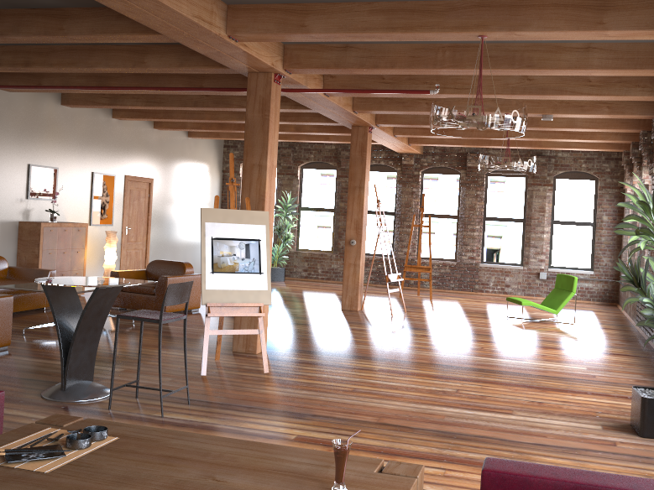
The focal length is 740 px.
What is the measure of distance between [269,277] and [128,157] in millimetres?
7821

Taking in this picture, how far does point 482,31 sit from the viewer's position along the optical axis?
5977 millimetres

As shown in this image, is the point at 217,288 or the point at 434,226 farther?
the point at 434,226

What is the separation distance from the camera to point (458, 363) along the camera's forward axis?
8238 mm

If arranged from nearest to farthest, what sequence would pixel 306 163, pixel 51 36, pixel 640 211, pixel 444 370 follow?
pixel 640 211, pixel 51 36, pixel 444 370, pixel 306 163

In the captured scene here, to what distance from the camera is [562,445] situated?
209 inches

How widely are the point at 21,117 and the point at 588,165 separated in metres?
11.2

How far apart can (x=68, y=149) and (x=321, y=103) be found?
16.1 ft

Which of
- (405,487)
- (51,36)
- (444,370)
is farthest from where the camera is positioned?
(444,370)

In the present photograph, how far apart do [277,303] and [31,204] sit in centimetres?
426

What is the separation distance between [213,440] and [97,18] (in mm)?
5059

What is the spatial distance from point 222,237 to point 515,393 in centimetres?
318

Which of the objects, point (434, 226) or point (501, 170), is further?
point (434, 226)

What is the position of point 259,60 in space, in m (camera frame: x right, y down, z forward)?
(-0.68, -1.86, 7.50)

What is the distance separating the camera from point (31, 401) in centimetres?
585

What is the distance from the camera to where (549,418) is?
6068 mm

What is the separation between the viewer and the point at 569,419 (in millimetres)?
6072

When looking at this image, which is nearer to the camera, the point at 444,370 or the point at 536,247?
the point at 444,370

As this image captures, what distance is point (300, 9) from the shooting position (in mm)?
6426

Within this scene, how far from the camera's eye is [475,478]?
14.9 ft

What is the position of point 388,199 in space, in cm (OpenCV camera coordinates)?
(144, -107, 1733)

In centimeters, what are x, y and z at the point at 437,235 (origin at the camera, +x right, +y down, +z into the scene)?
(255, -22, 1698)

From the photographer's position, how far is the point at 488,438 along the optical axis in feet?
17.8
